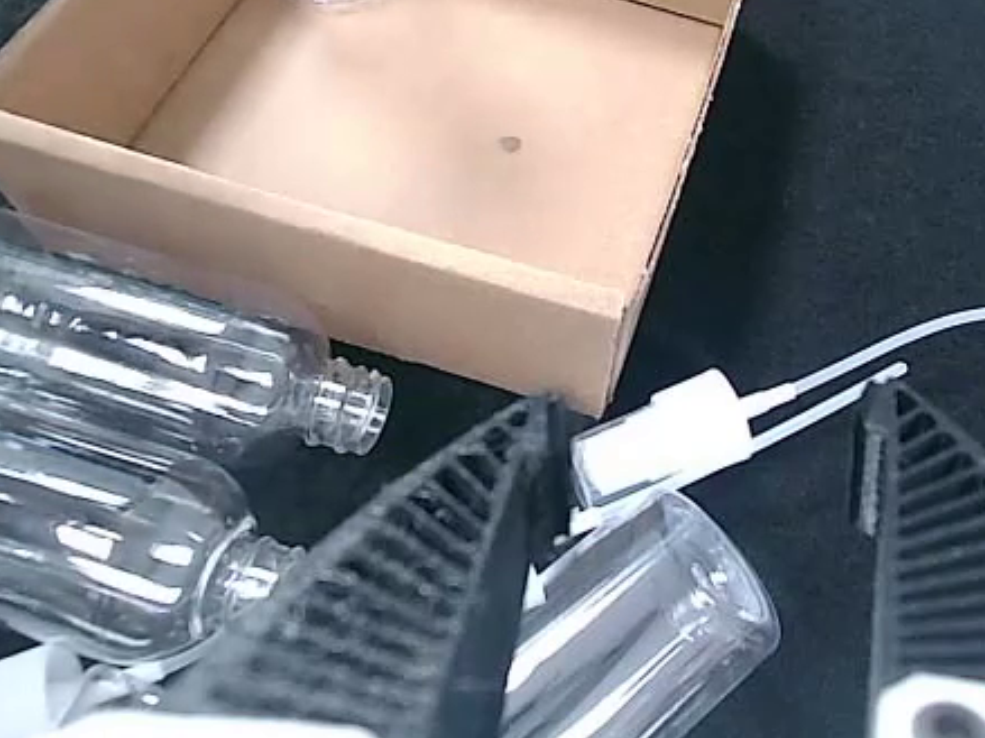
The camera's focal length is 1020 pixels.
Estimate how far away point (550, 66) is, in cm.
30.5
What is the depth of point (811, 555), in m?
0.24
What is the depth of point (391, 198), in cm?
27.5
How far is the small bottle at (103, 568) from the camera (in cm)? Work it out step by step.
Physical size ≈ 4.1 cm
Endpoints: (87, 656), (125, 451)
Apparent size = √((125 - 87)² + (656 - 451)²) = 208 px
Depth = focal length · physical size / apparent size = 1020 · 4.1 / 208 = 20.1 cm
